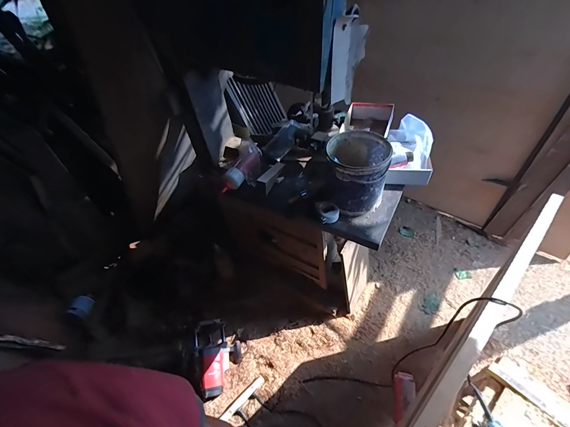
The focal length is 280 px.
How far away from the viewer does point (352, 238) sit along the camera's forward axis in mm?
824

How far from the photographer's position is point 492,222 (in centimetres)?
180.0

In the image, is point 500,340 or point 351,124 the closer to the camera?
point 351,124

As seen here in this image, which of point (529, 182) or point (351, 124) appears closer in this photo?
point (351, 124)

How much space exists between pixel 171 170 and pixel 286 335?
1.103m

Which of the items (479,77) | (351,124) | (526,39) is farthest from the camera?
(479,77)

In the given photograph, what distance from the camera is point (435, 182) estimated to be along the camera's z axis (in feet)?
6.626

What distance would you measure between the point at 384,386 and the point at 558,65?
1.865 meters

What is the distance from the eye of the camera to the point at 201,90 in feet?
3.662

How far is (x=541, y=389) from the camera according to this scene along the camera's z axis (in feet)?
2.788

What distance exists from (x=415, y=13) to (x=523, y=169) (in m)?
1.208

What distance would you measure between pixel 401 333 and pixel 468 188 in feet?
3.574

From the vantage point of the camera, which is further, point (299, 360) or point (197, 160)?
point (197, 160)

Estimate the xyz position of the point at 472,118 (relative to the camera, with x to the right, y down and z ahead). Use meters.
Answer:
(1.219, -0.621, 1.844)

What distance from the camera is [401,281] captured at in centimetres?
167.3

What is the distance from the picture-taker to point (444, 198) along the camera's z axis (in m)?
1.992

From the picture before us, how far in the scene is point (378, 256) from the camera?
5.885ft

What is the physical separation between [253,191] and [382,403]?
1101 mm

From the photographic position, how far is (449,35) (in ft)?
5.942

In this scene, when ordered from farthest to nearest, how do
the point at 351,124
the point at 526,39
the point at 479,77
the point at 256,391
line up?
1. the point at 479,77
2. the point at 526,39
3. the point at 256,391
4. the point at 351,124

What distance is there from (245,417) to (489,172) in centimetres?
195.7

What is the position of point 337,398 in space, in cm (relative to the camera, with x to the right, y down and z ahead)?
(23.7, 84.6, 129.7)

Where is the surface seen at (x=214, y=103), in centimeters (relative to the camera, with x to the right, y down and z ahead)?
(-29.9, -46.7, 119.1)
